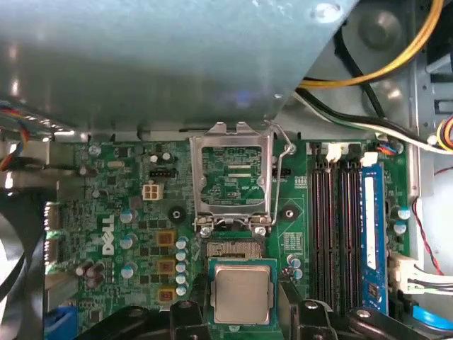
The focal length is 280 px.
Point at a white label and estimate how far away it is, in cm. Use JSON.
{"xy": [370, 223], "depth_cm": 16.5}
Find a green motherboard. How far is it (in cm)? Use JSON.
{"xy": [122, 229], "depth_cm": 18.7}
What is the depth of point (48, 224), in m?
0.182
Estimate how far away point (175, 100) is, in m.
0.128
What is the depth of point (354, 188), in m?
0.179
